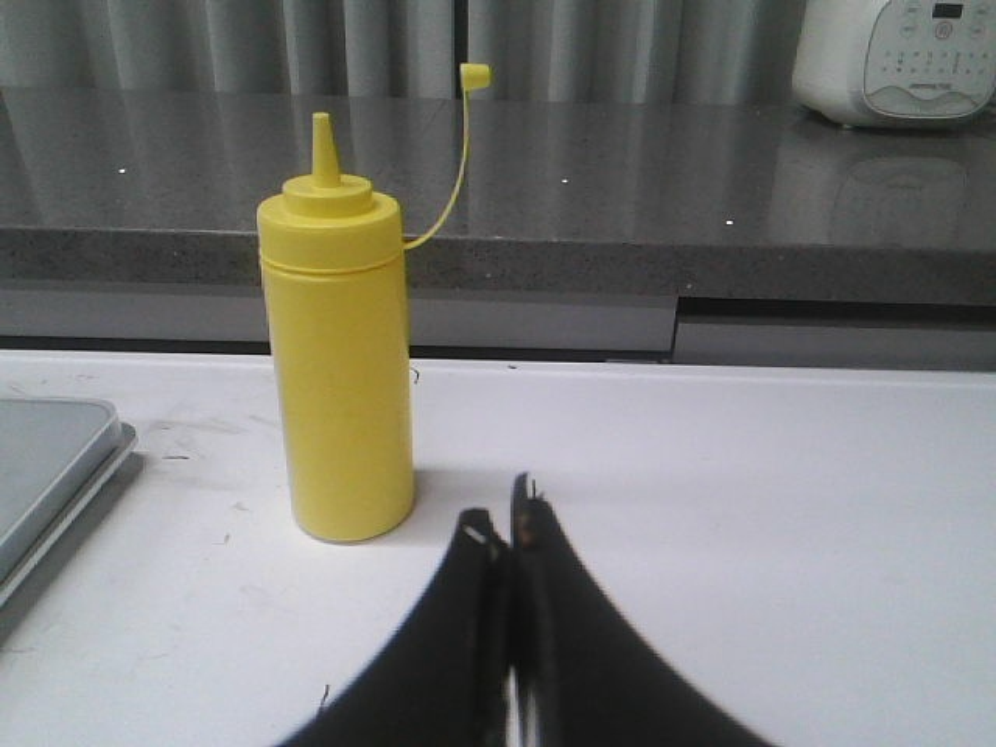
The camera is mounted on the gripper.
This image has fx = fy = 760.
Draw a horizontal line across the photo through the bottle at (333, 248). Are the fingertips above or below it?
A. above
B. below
B
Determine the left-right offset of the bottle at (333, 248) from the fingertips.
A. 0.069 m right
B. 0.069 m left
B
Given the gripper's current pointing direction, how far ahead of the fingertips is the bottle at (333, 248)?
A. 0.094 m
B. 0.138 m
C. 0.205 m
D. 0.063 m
C
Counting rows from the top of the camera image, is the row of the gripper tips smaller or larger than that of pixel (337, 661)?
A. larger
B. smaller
B
